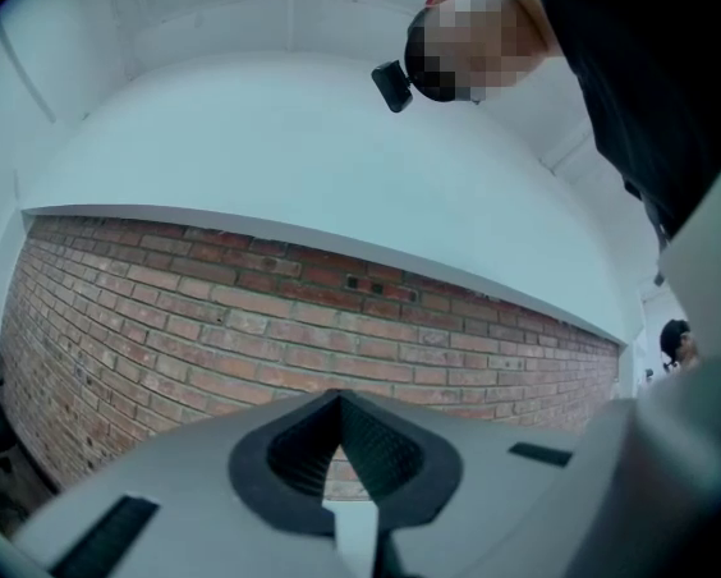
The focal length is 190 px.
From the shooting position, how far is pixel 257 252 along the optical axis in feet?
1.67

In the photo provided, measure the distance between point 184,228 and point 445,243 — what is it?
79.8 centimetres

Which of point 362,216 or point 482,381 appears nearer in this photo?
point 362,216

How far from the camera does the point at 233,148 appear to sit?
0.43 m

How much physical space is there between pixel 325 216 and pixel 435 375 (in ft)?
1.77

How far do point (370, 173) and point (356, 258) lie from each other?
0.837 ft

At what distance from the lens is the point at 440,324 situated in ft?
1.95

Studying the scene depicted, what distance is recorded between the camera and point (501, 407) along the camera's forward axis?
571mm

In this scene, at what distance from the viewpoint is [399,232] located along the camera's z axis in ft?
1.55

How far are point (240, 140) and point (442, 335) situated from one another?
0.88 meters

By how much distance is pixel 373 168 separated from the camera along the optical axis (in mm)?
523

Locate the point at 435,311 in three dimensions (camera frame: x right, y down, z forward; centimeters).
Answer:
(24.0, 7.0, 60.1)

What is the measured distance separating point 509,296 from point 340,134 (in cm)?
78.5

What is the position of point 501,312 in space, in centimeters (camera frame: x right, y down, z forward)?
(56.0, 8.9, 68.2)

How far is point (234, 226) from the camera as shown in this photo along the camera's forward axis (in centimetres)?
42.8

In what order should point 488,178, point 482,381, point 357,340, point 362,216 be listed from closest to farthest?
point 362,216 → point 357,340 → point 482,381 → point 488,178

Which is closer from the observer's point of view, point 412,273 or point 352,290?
point 352,290

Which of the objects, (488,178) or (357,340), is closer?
(357,340)

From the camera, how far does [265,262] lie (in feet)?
1.66

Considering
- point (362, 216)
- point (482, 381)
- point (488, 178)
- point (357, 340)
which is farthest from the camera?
point (488, 178)

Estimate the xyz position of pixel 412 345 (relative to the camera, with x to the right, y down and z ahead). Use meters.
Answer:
(0.153, 0.166, 0.548)

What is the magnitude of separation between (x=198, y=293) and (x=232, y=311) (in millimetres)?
119

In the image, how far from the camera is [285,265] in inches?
20.47
